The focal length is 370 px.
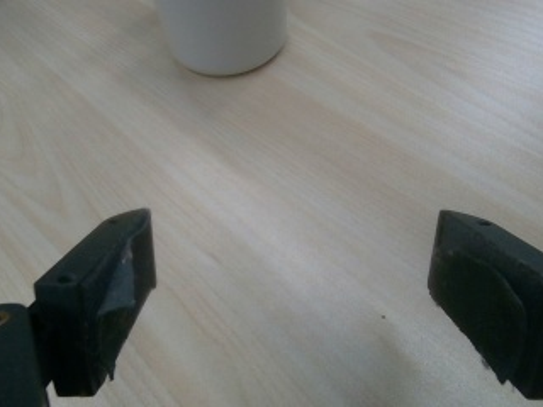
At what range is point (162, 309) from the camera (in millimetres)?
142

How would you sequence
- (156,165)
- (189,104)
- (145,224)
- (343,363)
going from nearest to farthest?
1. (145,224)
2. (343,363)
3. (156,165)
4. (189,104)

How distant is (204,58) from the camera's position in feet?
0.650

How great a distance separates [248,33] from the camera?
0.191 meters

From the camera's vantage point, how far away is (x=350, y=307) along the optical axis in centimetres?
13.7

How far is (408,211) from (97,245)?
4.88 inches

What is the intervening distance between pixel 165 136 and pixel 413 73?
13.6 centimetres

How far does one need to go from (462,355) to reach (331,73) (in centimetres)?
14.9

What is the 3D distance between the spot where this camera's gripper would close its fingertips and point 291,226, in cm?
4.5

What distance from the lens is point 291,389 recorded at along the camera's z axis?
4.92 inches

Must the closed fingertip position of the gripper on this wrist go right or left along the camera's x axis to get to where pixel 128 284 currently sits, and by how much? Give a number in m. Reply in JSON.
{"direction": "left", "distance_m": 0.036}

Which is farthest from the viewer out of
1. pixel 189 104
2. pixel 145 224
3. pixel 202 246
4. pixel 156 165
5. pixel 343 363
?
pixel 189 104

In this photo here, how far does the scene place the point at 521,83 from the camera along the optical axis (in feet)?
0.623

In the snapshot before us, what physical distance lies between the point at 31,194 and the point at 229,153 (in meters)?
0.100

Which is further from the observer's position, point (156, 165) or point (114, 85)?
point (114, 85)

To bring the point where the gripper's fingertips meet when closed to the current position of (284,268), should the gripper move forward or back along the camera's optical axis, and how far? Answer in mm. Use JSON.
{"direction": "forward", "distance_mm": 35}

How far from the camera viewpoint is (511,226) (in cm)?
15.0

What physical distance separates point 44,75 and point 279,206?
179mm

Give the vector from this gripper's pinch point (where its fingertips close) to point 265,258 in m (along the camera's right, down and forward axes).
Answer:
(-0.007, 0.016, 0.038)

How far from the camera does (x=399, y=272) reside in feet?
0.469

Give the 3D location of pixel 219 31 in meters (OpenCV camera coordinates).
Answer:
(-0.026, -0.087, 0.184)

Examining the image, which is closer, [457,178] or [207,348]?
[207,348]

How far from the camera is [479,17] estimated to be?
0.221 m

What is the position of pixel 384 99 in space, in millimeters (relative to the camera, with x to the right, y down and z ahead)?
(58, -54, 191)

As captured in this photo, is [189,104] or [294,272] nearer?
[294,272]

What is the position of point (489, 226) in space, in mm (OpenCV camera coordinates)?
(49, 5, 84)
